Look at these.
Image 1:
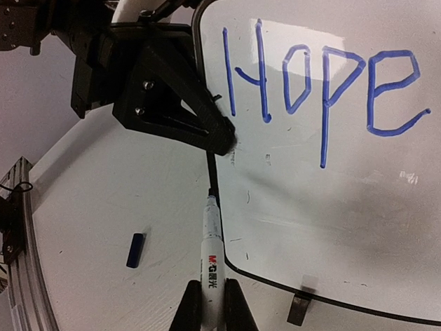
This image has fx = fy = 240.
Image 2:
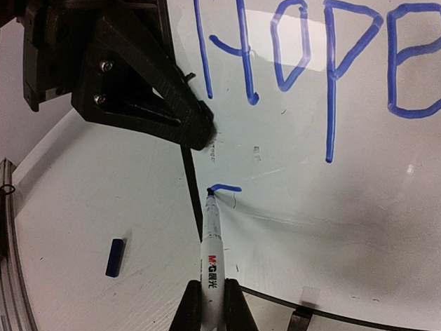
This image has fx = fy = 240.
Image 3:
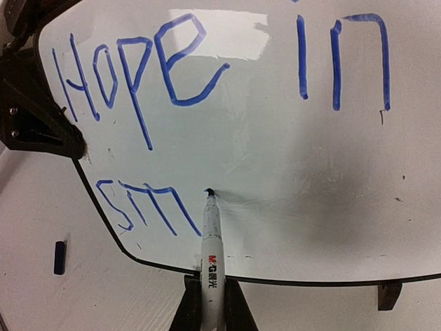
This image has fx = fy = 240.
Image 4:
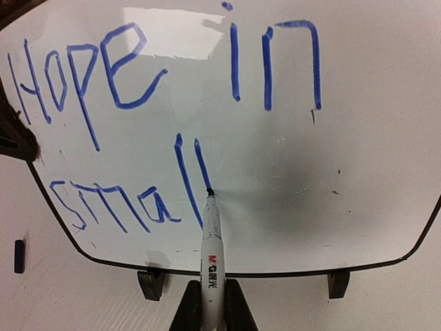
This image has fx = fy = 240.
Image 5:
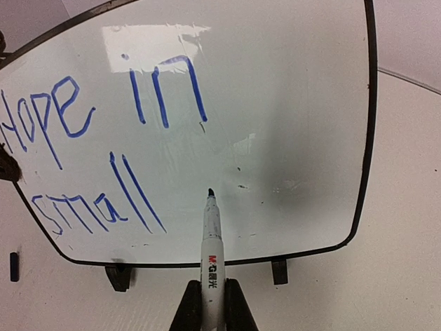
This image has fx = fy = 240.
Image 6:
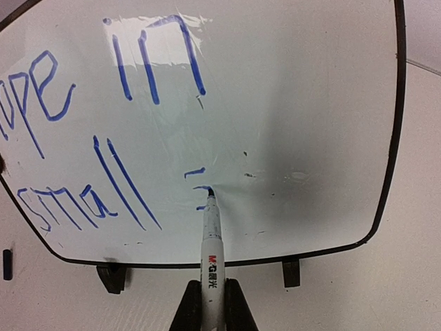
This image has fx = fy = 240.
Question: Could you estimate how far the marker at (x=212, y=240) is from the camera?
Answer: From where the picture was taken, the marker at (x=212, y=240) is about 10.2 cm away.

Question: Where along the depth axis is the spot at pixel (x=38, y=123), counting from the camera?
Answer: The spot at pixel (x=38, y=123) has a depth from the camera of 12.2 cm.

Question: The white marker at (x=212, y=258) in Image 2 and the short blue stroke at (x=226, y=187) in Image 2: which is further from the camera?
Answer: Looking at the white marker at (x=212, y=258) in Image 2 and the short blue stroke at (x=226, y=187) in Image 2, the one further back is the short blue stroke.

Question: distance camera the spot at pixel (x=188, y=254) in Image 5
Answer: Along the camera's viewing axis, the spot at pixel (x=188, y=254) in Image 5 is 19.5 cm out.

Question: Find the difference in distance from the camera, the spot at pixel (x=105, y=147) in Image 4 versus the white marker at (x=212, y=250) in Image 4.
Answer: The offset in depth of the spot at pixel (x=105, y=147) in Image 4 relative to the white marker at (x=212, y=250) in Image 4 is 3.0 cm.

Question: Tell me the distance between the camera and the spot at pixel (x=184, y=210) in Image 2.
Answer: By my estimate, the spot at pixel (x=184, y=210) in Image 2 is 24.4 cm from the camera.

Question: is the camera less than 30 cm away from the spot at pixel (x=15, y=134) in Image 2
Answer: no

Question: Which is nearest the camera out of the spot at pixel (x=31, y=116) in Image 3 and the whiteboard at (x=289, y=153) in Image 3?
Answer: Between the whiteboard at (x=289, y=153) in Image 3 and the spot at pixel (x=31, y=116) in Image 3, the nearer to the camera turns out to be the whiteboard at (x=289, y=153) in Image 3.

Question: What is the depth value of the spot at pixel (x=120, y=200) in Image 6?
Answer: The scene depth at the spot at pixel (x=120, y=200) in Image 6 is 14.8 cm.

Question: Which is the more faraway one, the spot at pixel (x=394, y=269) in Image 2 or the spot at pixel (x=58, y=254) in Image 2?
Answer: Between the spot at pixel (x=394, y=269) in Image 2 and the spot at pixel (x=58, y=254) in Image 2, the more distant from the lens is the spot at pixel (x=58, y=254) in Image 2.

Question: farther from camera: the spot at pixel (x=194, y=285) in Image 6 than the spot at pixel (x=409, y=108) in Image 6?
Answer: no

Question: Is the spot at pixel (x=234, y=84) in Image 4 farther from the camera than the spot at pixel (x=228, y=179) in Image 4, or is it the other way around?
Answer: Of the spot at pixel (x=234, y=84) in Image 4 and the spot at pixel (x=228, y=179) in Image 4, the camera is farther from the spot at pixel (x=228, y=179) in Image 4.

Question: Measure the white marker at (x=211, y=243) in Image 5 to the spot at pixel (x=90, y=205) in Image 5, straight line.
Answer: Taking depth into account, the white marker at (x=211, y=243) in Image 5 and the spot at pixel (x=90, y=205) in Image 5 are 12.6 cm apart.

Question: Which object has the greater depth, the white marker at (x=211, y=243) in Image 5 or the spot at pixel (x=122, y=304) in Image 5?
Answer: When the white marker at (x=211, y=243) in Image 5 and the spot at pixel (x=122, y=304) in Image 5 are compared by camera distance, the farther is the spot at pixel (x=122, y=304) in Image 5.

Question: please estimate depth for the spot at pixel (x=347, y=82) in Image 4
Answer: From the lens, the spot at pixel (x=347, y=82) in Image 4 is about 9.4 cm away.

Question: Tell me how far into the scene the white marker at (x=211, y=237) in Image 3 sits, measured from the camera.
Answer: Along the camera's viewing axis, the white marker at (x=211, y=237) in Image 3 is 10.5 cm out.

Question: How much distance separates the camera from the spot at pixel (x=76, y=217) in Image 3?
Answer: From the lens, the spot at pixel (x=76, y=217) in Image 3 is about 27.2 cm away.

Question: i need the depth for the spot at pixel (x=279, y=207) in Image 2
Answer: The spot at pixel (x=279, y=207) in Image 2 lies at roughly 11.4 cm from the camera.

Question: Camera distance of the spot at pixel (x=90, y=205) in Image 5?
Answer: Measured from the camera, the spot at pixel (x=90, y=205) in Image 5 is 17.5 cm away.

